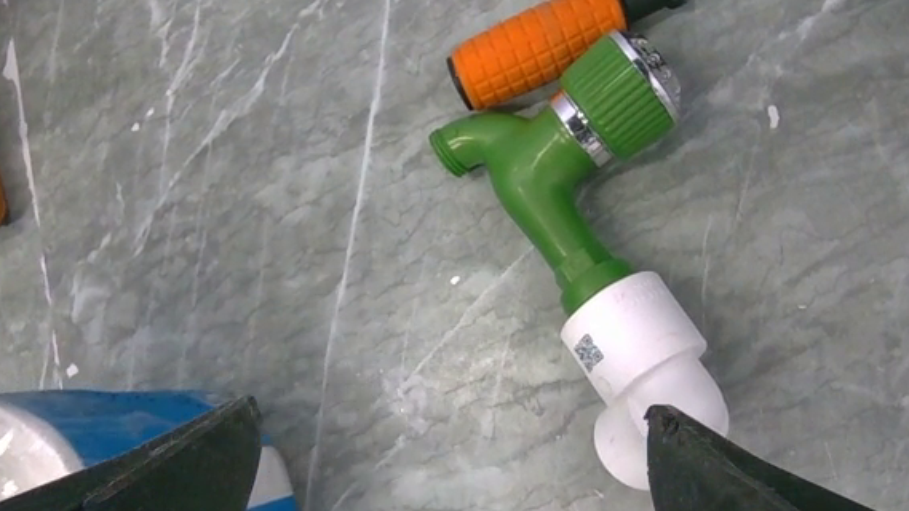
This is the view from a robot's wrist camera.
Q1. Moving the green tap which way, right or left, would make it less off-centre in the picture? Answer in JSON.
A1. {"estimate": "left"}

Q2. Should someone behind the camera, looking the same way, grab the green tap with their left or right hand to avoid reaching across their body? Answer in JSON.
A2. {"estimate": "right"}

